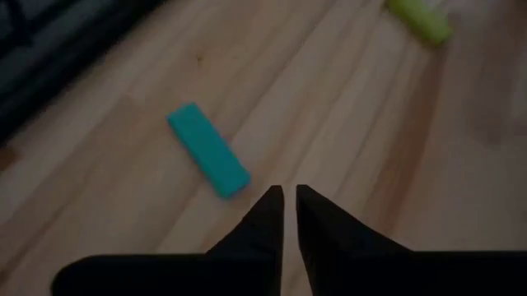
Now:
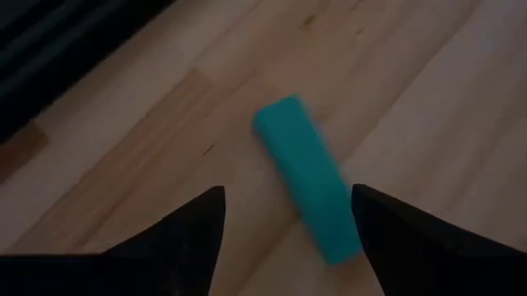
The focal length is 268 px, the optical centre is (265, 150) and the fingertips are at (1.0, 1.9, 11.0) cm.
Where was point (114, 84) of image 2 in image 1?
[67, 111]
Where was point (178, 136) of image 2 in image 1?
[116, 139]
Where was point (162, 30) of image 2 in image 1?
[101, 73]
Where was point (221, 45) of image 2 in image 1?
[142, 79]
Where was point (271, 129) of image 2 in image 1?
[179, 124]
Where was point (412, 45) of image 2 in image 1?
[270, 63]
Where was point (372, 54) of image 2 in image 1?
[245, 71]
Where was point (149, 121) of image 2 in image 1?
[94, 133]
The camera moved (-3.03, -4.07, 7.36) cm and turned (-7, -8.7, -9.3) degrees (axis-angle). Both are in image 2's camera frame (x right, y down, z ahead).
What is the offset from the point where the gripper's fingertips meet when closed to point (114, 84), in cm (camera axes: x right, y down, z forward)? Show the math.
Match in image 1: (67, 111)
Lens distortion: small
With the camera's turn undone = (67, 111) rotated by (7, 8.7, 9.3) degrees = (130, 55)
Shift in y = 55 - 84 = -29 px
Pixels from centre = 55 - 150 = -95 px
Depth = (focal length · move down - pixels from centre · move ahead) / shift = (268 · (-4.07) - (-95) · 7.36) / (-29) = (-1090.76 - (-699.2)) / (-29) = -391.56 / (-29) = 13.5 cm
Right of the camera = (x - centre x) · depth / focal length = (114 - 265) · 13.5 / 268 = -7.6 cm
Down from the camera = (y - centre y) · depth / focal length = (84 - 150) · 13.5 / 268 = -3.3 cm
Offset = (right, down, depth) - fingertips = (-7.6, -3.3, 13.5) - (1.0, 1.9, 11.0) = (-8.6, -5.2, 2.5) cm
Between the fingers? no
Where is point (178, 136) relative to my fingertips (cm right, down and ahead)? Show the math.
Match in image 1: (116, 139)
Lens distortion: small
With the camera's turn undone = (116, 139) rotated by (7, 8.7, 9.3) degrees = (169, 88)
Shift in y = 88 - 136 = -48 px
Pixels from centre = 88 - 150 = -62 px
Depth = (focal length · move down - pixels from centre · move ahead) / shift = (268 · (-4.07) - (-62) · 7.36) / (-48) = (-1090.76 - (-456.32)) / (-48) = -634.44 / (-48) = 13.2 cm
Right of the camera = (x - centre x) · depth / focal length = (178 - 265) · 13.2 / 268 = -4.3 cm
Down from the camera = (y - centre y) · depth / focal length = (136 - 150) · 13.2 / 268 = -0.7 cm
Offset = (right, down, depth) - fingertips = (-4.3, -0.7, 13.2) - (1.0, 1.9, 11.0) = (-5.3, -2.6, 2.2) cm
Between the fingers? no
